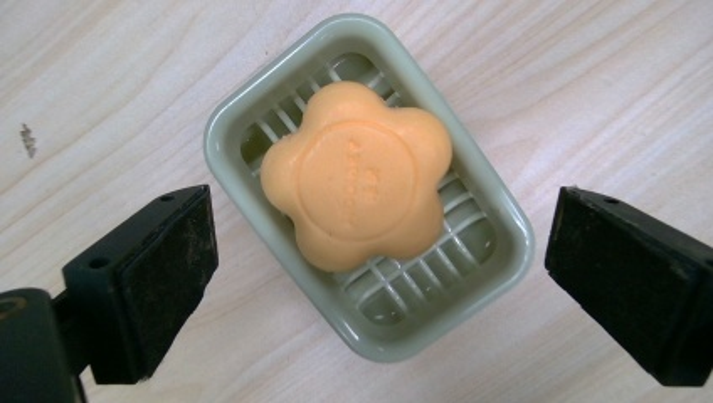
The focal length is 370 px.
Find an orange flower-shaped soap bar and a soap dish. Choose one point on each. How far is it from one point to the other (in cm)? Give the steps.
Orange flower-shaped soap bar: pixel (352, 173), depth ≈ 11.4 cm
Soap dish: pixel (394, 303), depth ≈ 15.6 cm
Gap in the image plane ≈ 5.5 cm
Depth gap = 15.6 − 11.4 = 4.2 cm
Total distance = √(gap in the image plane² + depth gap²) = √(5.5² + 4.2²) = 6.9 cm
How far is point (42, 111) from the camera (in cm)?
17.1
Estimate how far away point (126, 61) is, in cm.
16.7
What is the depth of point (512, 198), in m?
0.134
